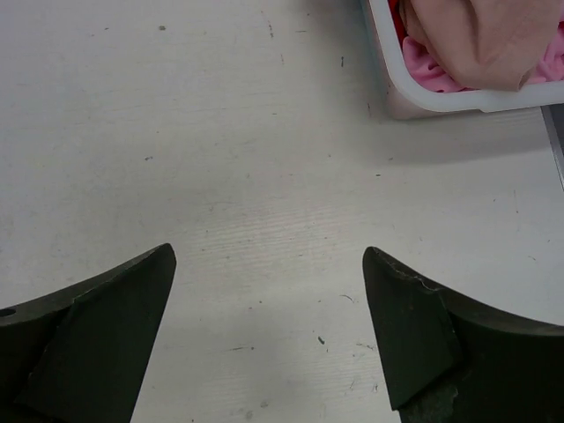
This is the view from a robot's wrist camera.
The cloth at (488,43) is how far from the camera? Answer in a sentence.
In camera coordinates, the cloth at (488,43) has a depth of 24.9 cm.
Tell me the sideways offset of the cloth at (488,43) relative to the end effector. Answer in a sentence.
The sideways correction needed to align the end effector with the cloth at (488,43) is 15.6 cm to the right.
